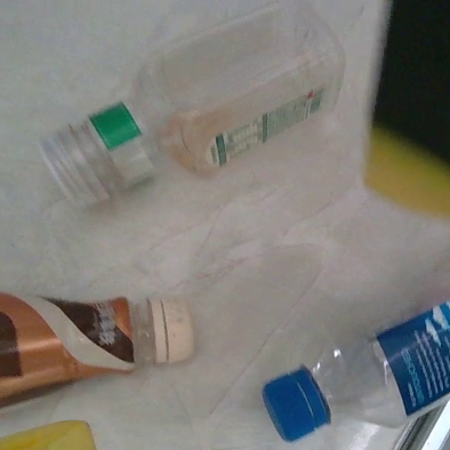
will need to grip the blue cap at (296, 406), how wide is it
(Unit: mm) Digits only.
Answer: 25
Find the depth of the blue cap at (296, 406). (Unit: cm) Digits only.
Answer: 20.5
